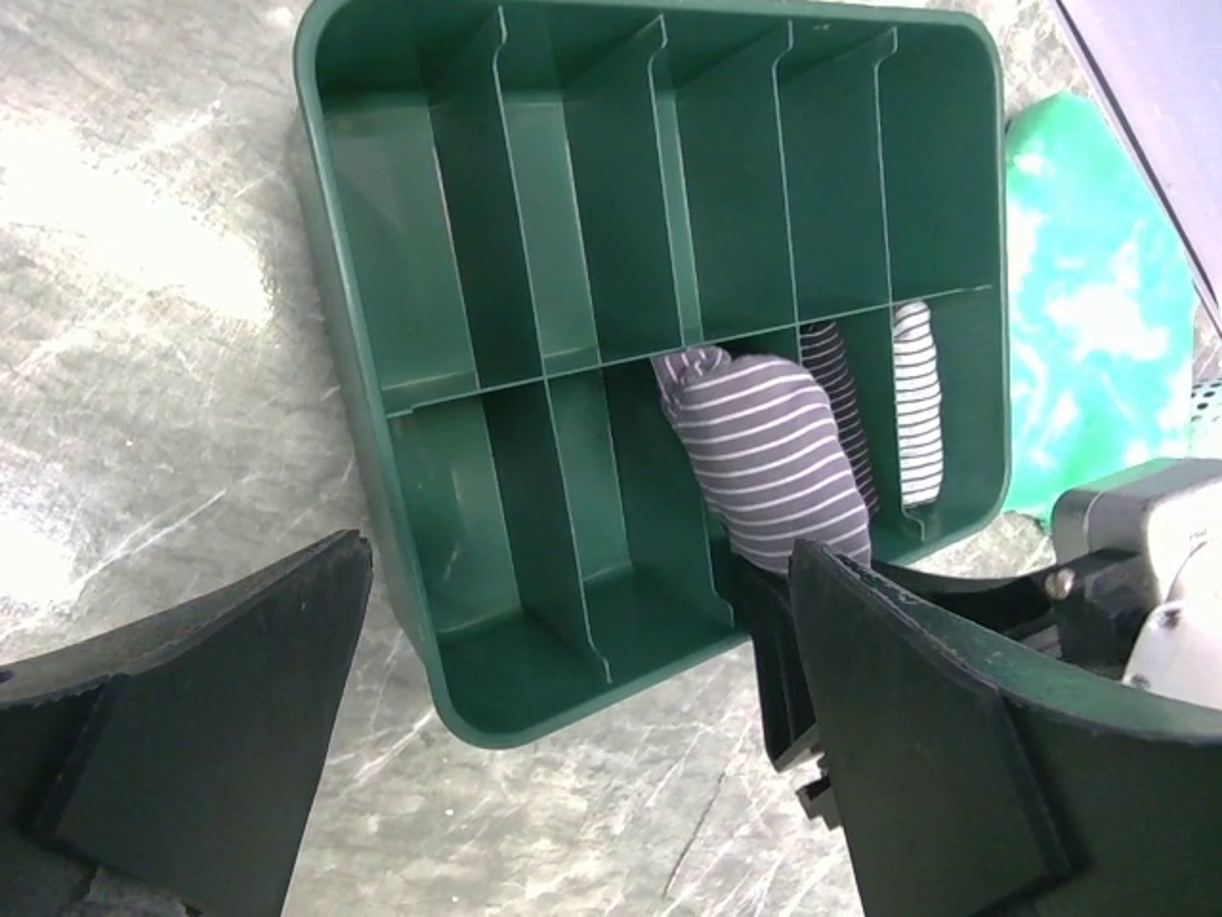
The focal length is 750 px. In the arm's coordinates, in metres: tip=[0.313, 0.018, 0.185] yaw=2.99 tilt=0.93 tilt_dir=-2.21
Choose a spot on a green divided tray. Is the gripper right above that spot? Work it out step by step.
Green divided tray: at (558, 191)
Where the gripper would land: (368, 471)
Offset right in the picture ≈ 0.083 m
Offset up in the picture ≈ 0.118 m
Picture right, in the arm's axes = (cos(yaw), sin(yaw)) = (cos(2.99), sin(2.99)) = (-0.989, 0.151)
Picture up, in the arm's axes = (-sin(yaw), cos(yaw)) = (-0.151, -0.989)
Move = offset right × picture right + offset up × picture up = 0.083 × (-0.989, 0.151) + 0.118 × (-0.151, -0.989) = (-0.100, -0.104) m
New position = tip + move = (0.313, 0.018) + (-0.100, -0.104) = (0.213, -0.086) m
Distance to move = √((-0.100)² + (-0.104)²) = 0.144 m
Lined up (within 0.02 m)? 0.144 ≥ 0.02, so no
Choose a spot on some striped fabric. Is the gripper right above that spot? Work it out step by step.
Striped fabric: at (753, 421)
Where the gripper would land: (368, 471)
Offset right in the picture ≈ 0.106 m
Offset up in the picture ≈ 0.022 m
Picture right, in the arm's axes = (cos(yaw), sin(yaw)) = (cos(2.99), sin(2.99)) = (-0.989, 0.151)
Picture up, in the arm's axes = (-sin(yaw), cos(yaw)) = (-0.151, -0.989)
Move = offset right × picture right + offset up × picture up = 0.106 × (-0.989, 0.151) + 0.022 × (-0.151, -0.989) = (-0.108, -0.006) m
New position = tip + move = (0.313, 0.018) + (-0.108, -0.006) = (0.205, 0.012) m
Distance to move = √((-0.108)² + (-0.006)²) = 0.108 m
Lined up (within 0.02 m)? 0.108 ≥ 0.02, so no
